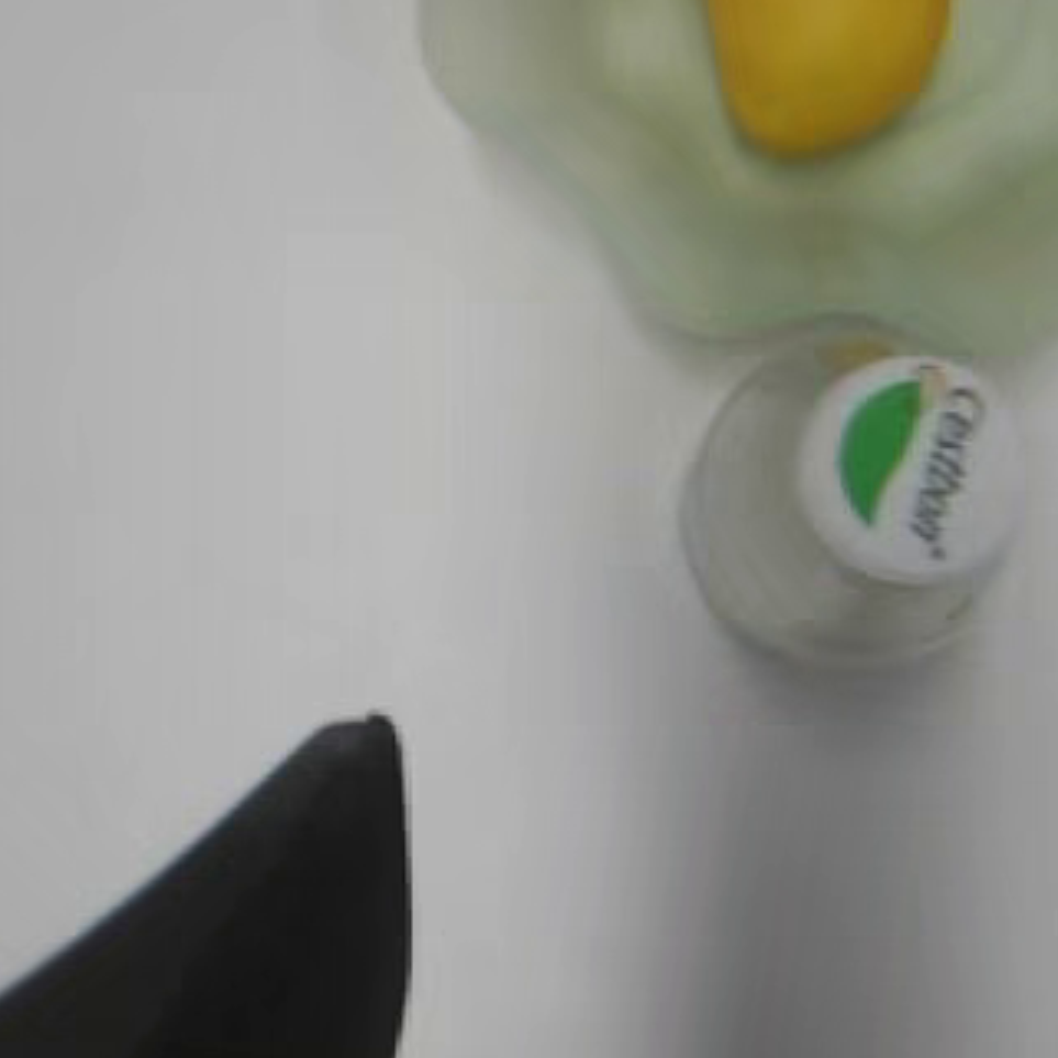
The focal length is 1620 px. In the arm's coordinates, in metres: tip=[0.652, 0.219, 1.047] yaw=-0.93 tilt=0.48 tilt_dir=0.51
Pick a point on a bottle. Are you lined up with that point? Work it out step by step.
Bottle: pixel (858, 476)
Going straight down, the gripper lands at: (645, 658)
Offset right in the picture ≈ 0.025 m
Offset up in the picture ≈ 0.034 m
Picture right, in the arm's axes = (cos(yaw), sin(yaw)) = (cos(-0.93), sin(-0.93)) = (0.598, -0.802)
Picture up, in the arm's axes = (-sin(yaw), cos(yaw)) = (0.802, 0.598)
Move = offset right × picture right + offset up × picture up = 0.025 × (0.598, -0.802) + 0.034 × (0.802, 0.598) = (0.042, 0.000) m
New position = tip + move = (0.652, 0.219) + (0.042, 0.000) = (0.694, 0.219) m
Length of the move = √(0.042² + 0.000²) = 0.042 m
Lined up (within 0.02 m)? 0.042 ≥ 0.02, so no
